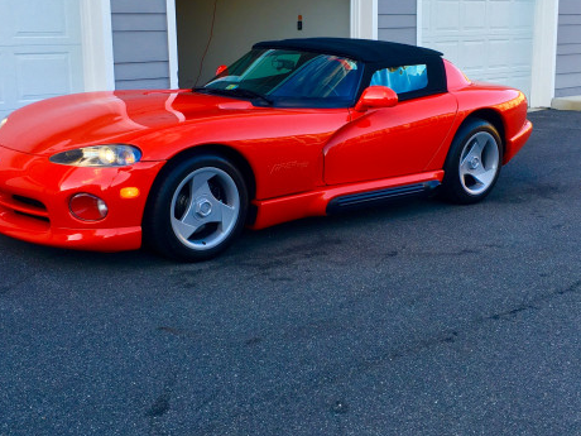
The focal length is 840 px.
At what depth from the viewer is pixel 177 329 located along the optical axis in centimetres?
406

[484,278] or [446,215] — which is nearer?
[484,278]

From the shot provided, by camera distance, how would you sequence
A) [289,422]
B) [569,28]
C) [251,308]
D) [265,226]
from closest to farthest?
[289,422] < [251,308] < [265,226] < [569,28]

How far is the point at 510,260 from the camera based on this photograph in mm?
5192

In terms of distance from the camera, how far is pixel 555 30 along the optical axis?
12.7 metres

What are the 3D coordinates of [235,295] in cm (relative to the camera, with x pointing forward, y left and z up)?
(454, 29, -41)

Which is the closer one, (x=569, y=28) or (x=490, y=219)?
(x=490, y=219)

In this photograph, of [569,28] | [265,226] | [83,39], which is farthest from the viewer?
[569,28]

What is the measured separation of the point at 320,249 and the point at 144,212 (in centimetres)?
122

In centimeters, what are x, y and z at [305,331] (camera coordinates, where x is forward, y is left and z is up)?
(404, -7, -54)

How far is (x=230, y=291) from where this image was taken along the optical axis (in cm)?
461

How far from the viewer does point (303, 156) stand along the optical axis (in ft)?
17.7

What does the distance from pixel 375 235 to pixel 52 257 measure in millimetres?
2133

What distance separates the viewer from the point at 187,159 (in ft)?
16.1

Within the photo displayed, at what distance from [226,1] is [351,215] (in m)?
7.46

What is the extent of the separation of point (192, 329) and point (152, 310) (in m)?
0.34

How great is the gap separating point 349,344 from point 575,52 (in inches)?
424

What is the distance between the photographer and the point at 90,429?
3.12 m

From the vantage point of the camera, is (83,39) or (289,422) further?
(83,39)

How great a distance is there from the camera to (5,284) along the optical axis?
15.2ft

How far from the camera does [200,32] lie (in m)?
13.7

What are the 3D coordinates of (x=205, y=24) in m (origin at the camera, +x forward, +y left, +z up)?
(13.56, 1.38, 3.12)

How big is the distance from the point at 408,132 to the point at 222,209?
5.35 feet
